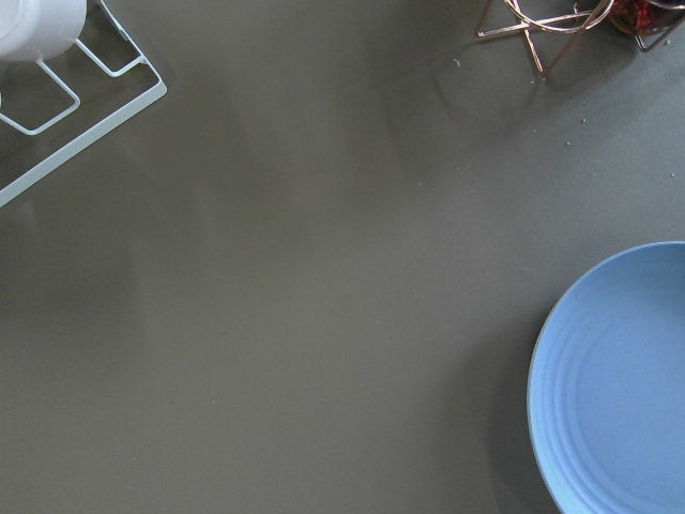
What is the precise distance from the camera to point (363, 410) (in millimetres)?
343

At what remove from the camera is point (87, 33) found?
1.255 ft

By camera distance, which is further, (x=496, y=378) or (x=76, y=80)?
(x=76, y=80)

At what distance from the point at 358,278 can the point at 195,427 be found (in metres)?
0.151

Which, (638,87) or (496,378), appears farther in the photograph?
(638,87)

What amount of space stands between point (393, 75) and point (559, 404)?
27.0 cm

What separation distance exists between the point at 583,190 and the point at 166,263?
31.5 centimetres

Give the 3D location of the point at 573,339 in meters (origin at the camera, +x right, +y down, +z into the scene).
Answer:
(0.161, 0.056, 0.349)

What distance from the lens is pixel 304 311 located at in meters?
0.354

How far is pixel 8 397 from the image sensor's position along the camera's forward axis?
1.101 feet

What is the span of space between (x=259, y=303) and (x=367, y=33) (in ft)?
0.746

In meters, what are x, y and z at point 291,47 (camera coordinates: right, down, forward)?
(-0.040, -0.166, 0.388)

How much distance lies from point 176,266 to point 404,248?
0.165 m

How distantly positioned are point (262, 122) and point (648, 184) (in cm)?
29.8

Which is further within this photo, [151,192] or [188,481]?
[151,192]

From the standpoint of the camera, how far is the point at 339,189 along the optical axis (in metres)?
0.370

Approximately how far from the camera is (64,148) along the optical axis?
0.354m

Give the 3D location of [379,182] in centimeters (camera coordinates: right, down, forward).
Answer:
(2.7, -5.8, 37.2)

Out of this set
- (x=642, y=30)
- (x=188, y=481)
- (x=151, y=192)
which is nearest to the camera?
(x=188, y=481)

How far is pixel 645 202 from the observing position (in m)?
0.379

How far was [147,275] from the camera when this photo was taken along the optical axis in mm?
354

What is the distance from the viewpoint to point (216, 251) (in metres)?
0.359

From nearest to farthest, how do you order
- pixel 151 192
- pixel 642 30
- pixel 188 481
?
1. pixel 188 481
2. pixel 151 192
3. pixel 642 30
